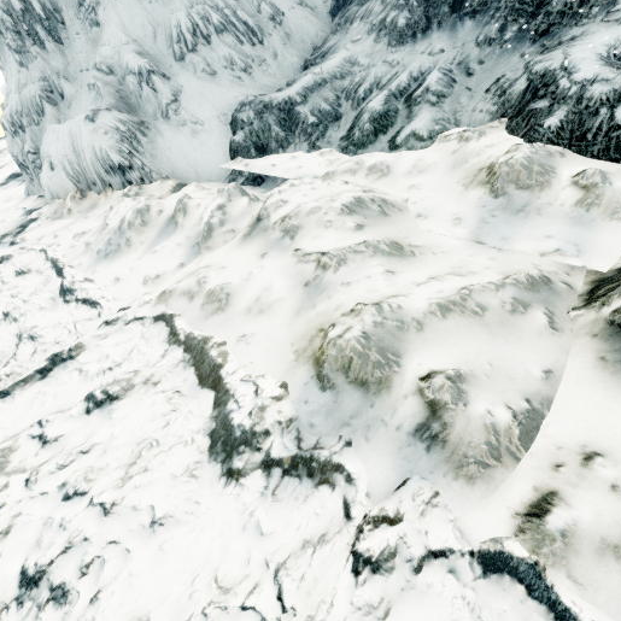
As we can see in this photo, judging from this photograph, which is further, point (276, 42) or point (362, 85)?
point (276, 42)

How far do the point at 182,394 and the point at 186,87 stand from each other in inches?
478

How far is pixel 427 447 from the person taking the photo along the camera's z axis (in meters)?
4.16

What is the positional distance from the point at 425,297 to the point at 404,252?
133 centimetres

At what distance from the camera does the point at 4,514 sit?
5.02 m

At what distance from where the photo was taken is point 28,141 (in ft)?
51.2

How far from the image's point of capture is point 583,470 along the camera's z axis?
3.52 metres

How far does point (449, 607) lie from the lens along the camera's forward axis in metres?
3.27

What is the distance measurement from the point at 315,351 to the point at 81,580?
11.6 ft

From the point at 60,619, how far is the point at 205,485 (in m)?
1.71

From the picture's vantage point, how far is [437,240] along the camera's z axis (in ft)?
22.7

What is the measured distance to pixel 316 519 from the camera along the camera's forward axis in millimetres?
4105

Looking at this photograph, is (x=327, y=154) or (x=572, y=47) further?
(x=327, y=154)

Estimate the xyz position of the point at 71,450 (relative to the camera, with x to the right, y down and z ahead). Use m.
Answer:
(-3.21, 1.89, 5.52)

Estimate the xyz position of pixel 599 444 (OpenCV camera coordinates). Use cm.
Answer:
(290, 133, 368)

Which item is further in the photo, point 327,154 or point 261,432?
point 327,154

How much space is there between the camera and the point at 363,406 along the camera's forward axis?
15.5 ft

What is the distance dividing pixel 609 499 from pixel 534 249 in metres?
4.02

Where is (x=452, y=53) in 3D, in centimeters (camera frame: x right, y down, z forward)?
(398, -715, 1034)

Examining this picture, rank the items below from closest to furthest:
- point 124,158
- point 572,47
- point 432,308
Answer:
point 432,308 < point 572,47 < point 124,158

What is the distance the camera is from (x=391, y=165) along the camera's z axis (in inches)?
360

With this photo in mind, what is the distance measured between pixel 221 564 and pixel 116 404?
306 centimetres

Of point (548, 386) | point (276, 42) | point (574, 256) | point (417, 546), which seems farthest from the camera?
point (276, 42)
